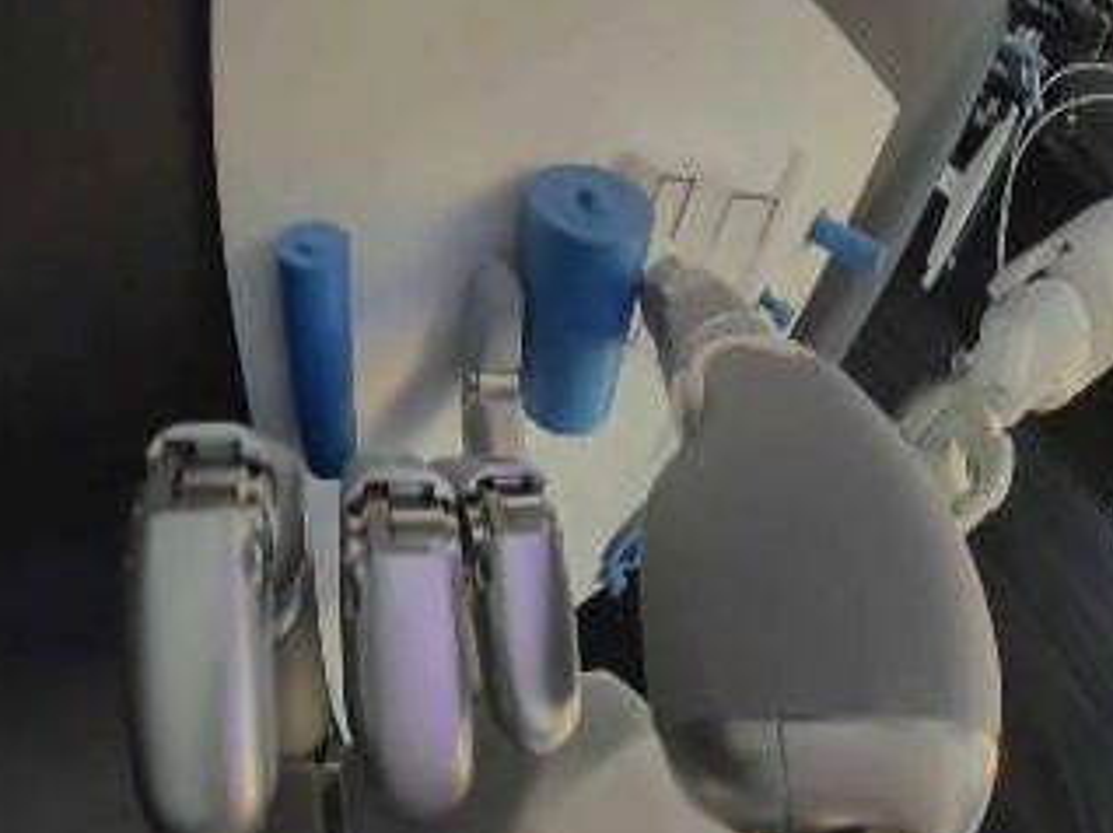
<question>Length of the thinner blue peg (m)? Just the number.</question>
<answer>0.048</answer>
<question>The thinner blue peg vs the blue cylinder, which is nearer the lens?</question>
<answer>thinner blue peg</answer>
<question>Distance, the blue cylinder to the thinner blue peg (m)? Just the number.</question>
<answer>0.066</answer>
